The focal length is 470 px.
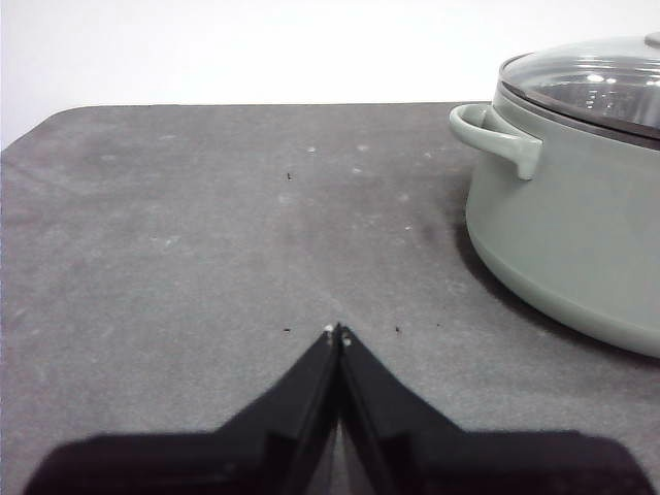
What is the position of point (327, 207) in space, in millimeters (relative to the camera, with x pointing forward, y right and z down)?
(454, -10, -39)

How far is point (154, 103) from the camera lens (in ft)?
2.409

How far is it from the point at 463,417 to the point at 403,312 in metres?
0.088

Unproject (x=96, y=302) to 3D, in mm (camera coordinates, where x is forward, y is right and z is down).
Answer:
(330, -169, 38)

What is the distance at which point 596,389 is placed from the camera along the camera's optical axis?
270mm

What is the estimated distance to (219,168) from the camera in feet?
1.740

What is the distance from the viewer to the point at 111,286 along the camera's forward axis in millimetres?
347

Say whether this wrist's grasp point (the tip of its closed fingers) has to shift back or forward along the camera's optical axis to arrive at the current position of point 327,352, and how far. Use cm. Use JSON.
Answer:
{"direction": "back", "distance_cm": 2.1}

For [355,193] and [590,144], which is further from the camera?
[355,193]

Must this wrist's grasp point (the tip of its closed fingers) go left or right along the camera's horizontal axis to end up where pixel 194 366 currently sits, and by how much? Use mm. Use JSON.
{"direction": "left", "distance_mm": 86}

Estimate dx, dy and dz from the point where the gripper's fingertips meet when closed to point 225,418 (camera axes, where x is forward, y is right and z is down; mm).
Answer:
(119, -60, 64)

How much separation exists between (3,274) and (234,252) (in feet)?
0.565

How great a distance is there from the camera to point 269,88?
28.95 inches

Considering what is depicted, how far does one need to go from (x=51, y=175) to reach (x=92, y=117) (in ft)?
0.707

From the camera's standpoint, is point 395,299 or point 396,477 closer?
point 396,477

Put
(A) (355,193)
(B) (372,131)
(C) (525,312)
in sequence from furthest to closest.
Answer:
(B) (372,131) > (A) (355,193) > (C) (525,312)

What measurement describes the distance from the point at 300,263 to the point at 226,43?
46.8 cm

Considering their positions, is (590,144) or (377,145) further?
(377,145)

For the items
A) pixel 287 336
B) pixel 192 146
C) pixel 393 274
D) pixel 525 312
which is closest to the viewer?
pixel 287 336

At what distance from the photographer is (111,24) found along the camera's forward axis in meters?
0.667

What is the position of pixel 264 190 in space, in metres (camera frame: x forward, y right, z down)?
(0.485, -0.076, -0.060)

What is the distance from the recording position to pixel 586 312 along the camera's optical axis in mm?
274

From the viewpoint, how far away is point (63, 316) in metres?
0.319

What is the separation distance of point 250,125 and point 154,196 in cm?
23.4

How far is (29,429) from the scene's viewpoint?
0.802 ft

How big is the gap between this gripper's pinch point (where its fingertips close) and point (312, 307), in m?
0.196

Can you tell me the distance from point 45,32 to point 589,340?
0.770m
